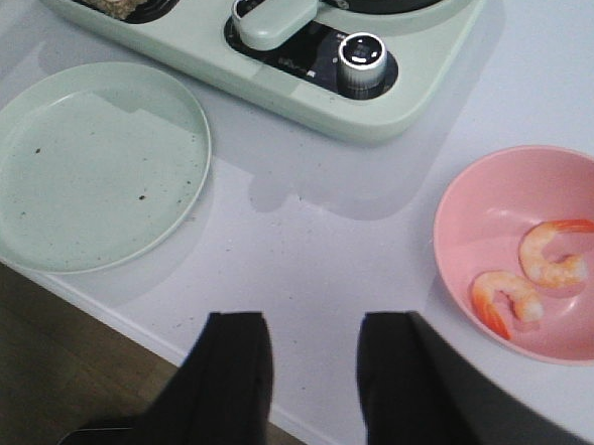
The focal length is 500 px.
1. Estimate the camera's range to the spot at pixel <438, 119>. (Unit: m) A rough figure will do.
Estimated at 0.40 m.
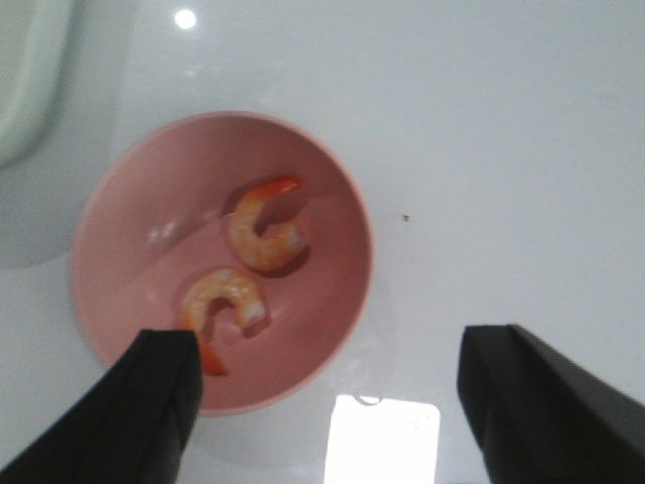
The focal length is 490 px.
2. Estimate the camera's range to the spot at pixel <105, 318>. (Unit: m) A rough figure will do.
Estimated at 0.23 m.
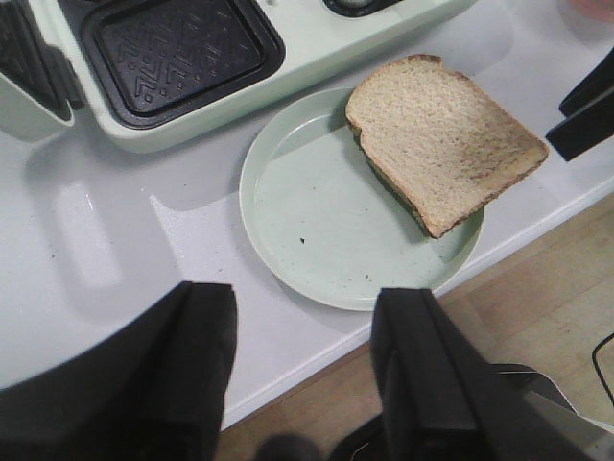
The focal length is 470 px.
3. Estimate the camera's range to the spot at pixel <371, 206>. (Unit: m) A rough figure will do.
Estimated at 0.37 m.
